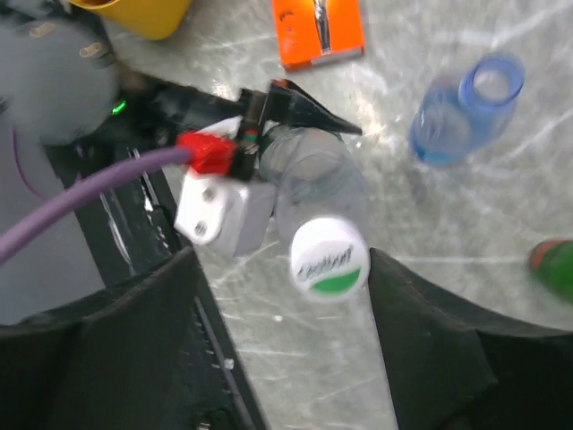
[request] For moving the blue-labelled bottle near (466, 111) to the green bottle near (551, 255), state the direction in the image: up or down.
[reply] down
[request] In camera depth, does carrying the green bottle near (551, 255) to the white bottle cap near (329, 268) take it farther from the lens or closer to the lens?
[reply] closer
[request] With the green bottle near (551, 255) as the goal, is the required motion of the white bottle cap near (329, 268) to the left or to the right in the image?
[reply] right
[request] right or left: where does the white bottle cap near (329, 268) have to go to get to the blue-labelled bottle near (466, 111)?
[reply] right
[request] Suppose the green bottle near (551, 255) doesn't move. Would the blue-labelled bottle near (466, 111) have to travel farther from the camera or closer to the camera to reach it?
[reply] farther
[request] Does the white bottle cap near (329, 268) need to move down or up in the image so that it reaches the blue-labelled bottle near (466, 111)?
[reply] up
